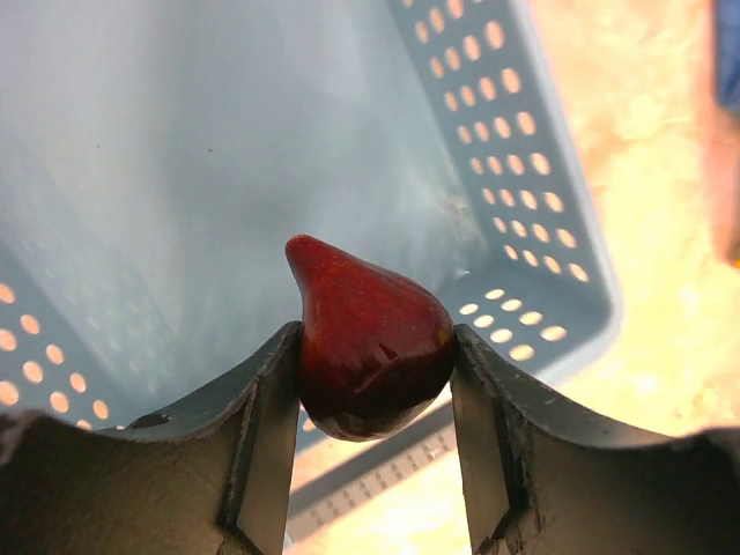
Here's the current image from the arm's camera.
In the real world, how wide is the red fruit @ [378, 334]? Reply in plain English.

The estimated width of the red fruit @ [378, 334] is 42 millimetres.

